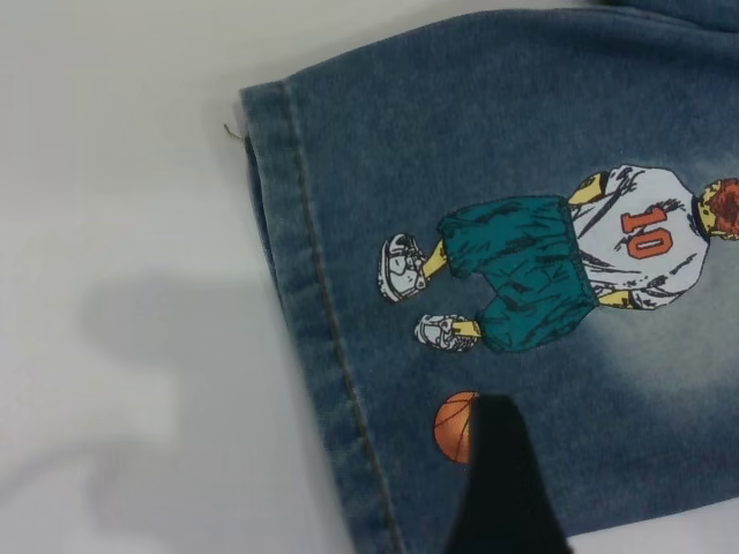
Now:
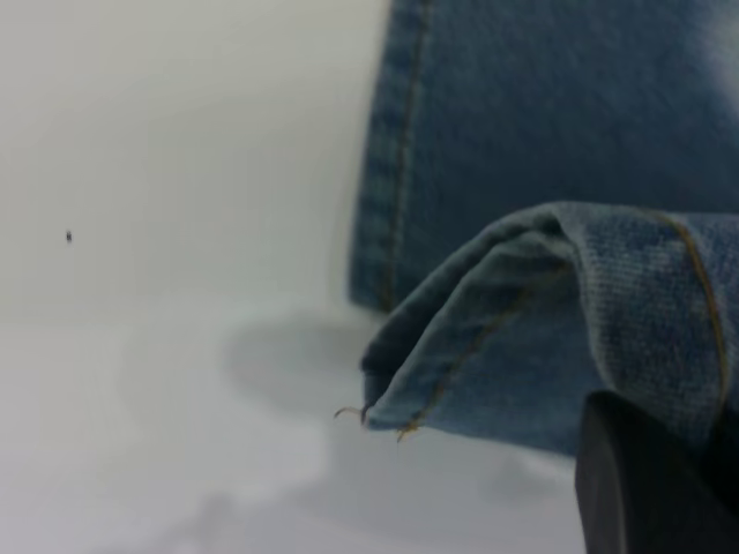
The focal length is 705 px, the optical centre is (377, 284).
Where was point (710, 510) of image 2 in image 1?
on the gripper
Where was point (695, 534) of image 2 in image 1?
on the gripper
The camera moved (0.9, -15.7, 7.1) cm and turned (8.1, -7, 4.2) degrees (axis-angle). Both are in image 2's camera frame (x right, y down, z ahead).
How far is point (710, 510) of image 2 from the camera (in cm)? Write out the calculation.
Same point in image 1: it moves with the camera, so can't triangulate
Depth ≈ 9.1 cm
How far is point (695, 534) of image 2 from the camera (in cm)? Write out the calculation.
Same point in image 1: it moves with the camera, so can't triangulate
Depth ≈ 8.5 cm
